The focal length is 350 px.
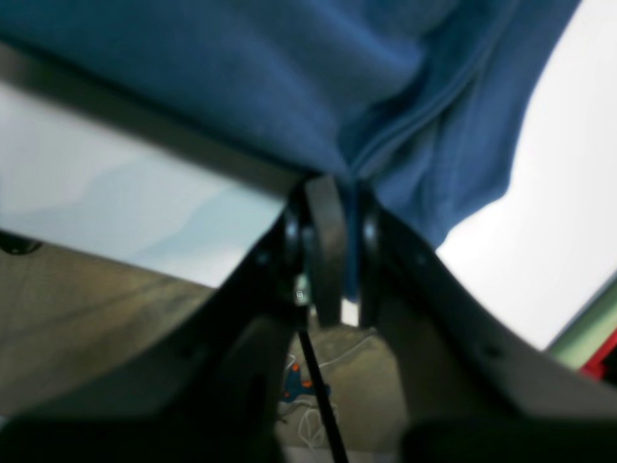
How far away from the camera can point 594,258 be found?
6.34 inches

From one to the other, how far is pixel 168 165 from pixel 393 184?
7.2cm

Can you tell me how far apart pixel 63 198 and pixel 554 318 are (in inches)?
8.75

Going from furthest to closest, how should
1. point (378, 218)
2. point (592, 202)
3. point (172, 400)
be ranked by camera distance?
point (592, 202), point (378, 218), point (172, 400)

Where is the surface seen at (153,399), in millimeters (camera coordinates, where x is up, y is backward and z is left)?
(-23, -50, 21)

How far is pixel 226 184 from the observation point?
120mm

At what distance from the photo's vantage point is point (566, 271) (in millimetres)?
161

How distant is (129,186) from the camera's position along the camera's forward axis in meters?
0.115

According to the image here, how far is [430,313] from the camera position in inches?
2.55

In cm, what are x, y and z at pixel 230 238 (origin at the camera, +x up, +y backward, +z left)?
(-0.2, -13.0, 2.7)

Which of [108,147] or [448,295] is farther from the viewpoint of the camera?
[108,147]

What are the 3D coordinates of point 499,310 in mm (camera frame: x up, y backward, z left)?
(-39, -164, -94)

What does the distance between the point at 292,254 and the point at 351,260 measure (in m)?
0.016

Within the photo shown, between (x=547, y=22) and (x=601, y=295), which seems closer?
(x=547, y=22)

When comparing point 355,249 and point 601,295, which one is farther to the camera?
point 601,295

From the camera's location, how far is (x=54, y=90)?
0.100 m

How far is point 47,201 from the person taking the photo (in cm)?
11.2

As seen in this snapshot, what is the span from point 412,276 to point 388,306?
0.047ft

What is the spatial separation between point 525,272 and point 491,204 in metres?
0.048

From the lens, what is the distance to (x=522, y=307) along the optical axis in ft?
0.548

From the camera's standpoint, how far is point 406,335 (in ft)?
0.252

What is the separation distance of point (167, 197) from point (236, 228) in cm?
2.4

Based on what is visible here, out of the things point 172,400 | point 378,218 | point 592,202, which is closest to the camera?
point 172,400
